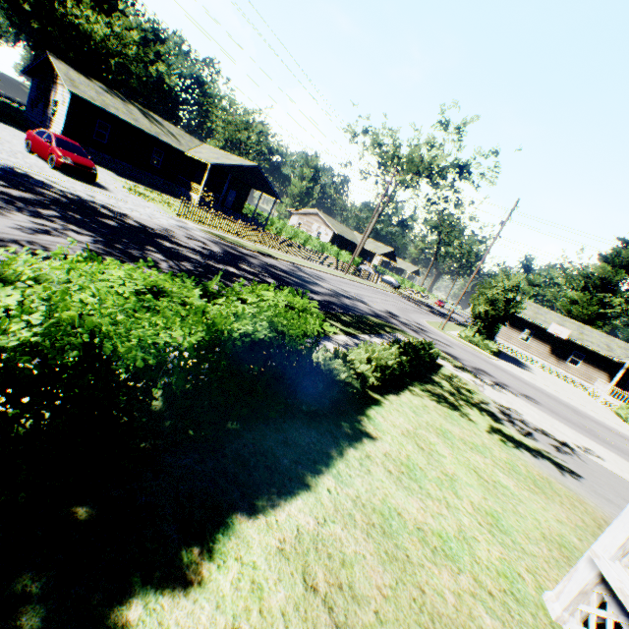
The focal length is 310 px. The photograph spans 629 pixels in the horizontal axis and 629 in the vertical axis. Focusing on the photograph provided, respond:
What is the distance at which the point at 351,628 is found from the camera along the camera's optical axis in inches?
106

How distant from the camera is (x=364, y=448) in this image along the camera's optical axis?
17.5 feet

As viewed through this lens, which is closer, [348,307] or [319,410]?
[319,410]

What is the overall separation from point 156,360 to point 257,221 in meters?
38.4

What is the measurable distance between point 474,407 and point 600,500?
354 cm

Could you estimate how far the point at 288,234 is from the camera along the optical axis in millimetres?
46000

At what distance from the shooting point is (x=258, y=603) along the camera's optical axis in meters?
2.57

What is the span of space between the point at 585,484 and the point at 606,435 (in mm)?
11325

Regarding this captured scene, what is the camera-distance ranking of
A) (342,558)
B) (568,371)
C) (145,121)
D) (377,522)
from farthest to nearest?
(568,371)
(145,121)
(377,522)
(342,558)

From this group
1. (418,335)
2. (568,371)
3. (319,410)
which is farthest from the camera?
(568,371)

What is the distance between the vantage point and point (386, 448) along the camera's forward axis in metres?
5.64

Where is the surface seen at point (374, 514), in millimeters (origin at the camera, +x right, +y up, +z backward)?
(777, -2571, -4043)

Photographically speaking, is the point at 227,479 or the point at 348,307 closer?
the point at 227,479

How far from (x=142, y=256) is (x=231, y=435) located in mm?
7592

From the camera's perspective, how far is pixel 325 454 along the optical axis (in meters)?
4.72

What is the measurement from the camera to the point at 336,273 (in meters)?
32.5

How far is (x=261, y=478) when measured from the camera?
3.78 meters

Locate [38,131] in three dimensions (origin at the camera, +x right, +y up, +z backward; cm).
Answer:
(-1504, 1000, -1716)

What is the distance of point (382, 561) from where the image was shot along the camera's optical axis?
3.45 meters

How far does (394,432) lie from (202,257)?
10.3 m

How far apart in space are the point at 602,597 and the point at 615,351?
4050 centimetres

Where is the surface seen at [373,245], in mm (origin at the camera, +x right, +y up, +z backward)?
(12254, 14279, -64812)

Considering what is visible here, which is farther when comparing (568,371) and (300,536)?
(568,371)
